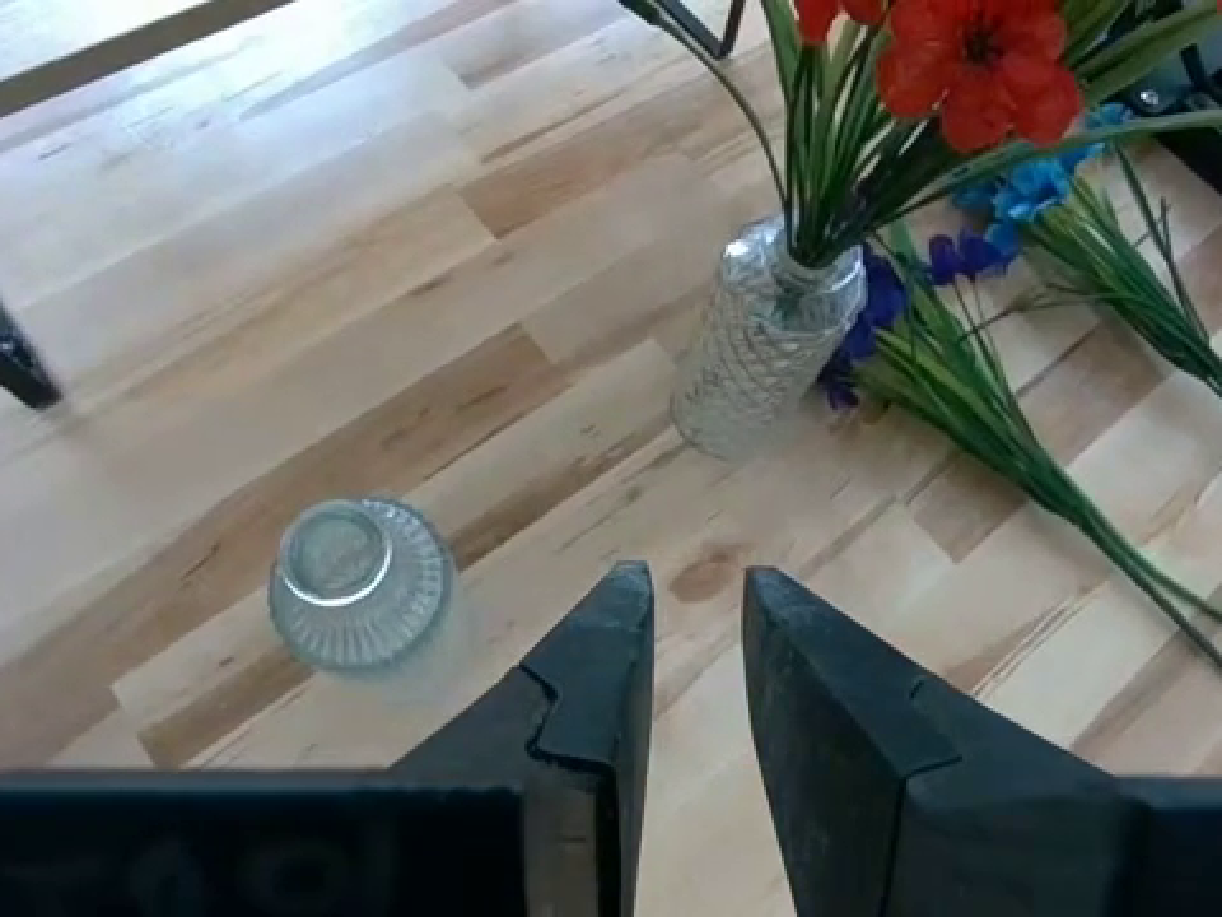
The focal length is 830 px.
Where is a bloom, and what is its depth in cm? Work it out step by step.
Position in the image: (973, 52)
Opposite edges: (877, 76), (1073, 76)
Apparent span = 1073 - 877 = 196 px
True span ≈ 3.9 cm
Depth = focal length · true span / apparent span = 830 · 3.9 / 196 = 16.5 cm
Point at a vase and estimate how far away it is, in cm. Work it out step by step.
Position in the image: (782, 309)
Opposite edges: (704, 321), (820, 366)
Apparent span = √((820 - 704)² + (366 - 321)²) = 124 px
True span ≈ 4.7 cm
Depth = focal length · true span / apparent span = 830 · 4.7 / 124 = 31.5 cm
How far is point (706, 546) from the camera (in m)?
0.373
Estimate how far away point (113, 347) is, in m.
0.376
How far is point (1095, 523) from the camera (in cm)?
38.9
